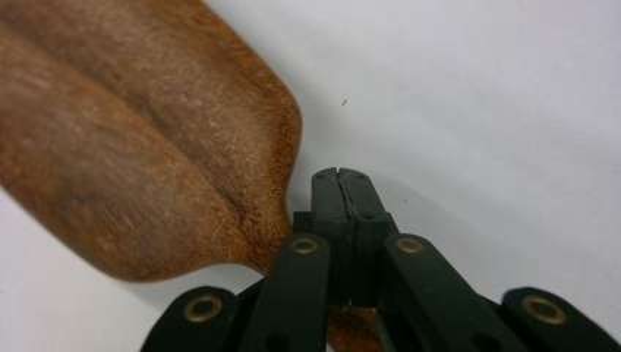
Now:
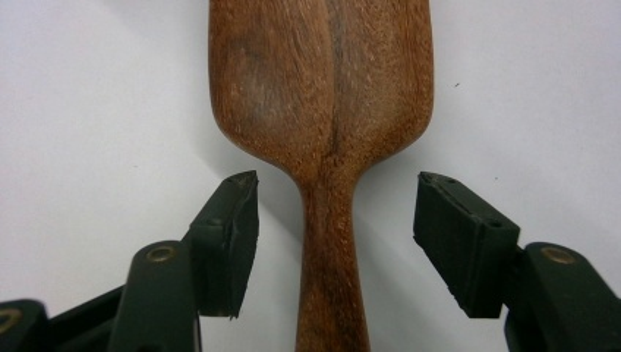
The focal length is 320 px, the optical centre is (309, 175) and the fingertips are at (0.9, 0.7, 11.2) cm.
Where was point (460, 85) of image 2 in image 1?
[348, 102]
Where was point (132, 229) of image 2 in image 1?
out of view
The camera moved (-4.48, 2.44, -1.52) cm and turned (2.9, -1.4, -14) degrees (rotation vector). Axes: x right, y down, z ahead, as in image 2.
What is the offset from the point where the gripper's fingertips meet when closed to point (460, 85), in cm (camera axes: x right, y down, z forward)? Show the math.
Match in image 1: (348, 102)
Lens distortion: small
Corrected for the turn = (348, 102) rotated by (-2.9, 1.4, 14) degrees = (370, 131)
Disparity in x = 370 − 460 = -90 px
Pixels from centre = 370 − 309 = 61 px
Depth = (focal length × move right − pixels from centre × move ahead) ÷ disparity = (320 × (-4.48) − 61 × (-1.52)) ÷ (-90) = (-1433.6 − (-92.72)) ÷ (-90) = -1340.88 ÷ (-90) = 14.9 cm
Right of the camera = (x − centre x) × depth ÷ focal length = (460 − 309) × 14.9 ÷ 320 = 7.0 cm
Down from the camera = (y − centre y) × depth ÷ focal length = (85 − 175) × 14.9 ÷ 320 = -4.2 cm
Offset = (right, down, depth) − fingertips = (7.0, -4.2, 14.9) − (0.9, 0.7, 11.2) = (6.1, -4.9, 3.7) cm
Would closing now pinch that exact spot? no
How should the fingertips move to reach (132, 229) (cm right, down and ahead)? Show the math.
Match in image 1: out of view, so can't triangulate
Estimated depth ≈ 12.9 cm
Right of the camera = (x − centre x) × depth ÷ focal length = (132 − 309) × 12.9 ÷ 320 = -7.1 cm
Down from the camera = (y − centre y) × depth ÷ focal length = (229 − 175) × 12.9 ÷ 320 = 2.2 cm
Offset = (right, down, depth) − fingertips = (-7.1, 2.2, 12.9) − (0.9, 0.7, 11.2) = (-8.0, 1.5, 1.7) cm
Would closing now pinch that exact spot? no
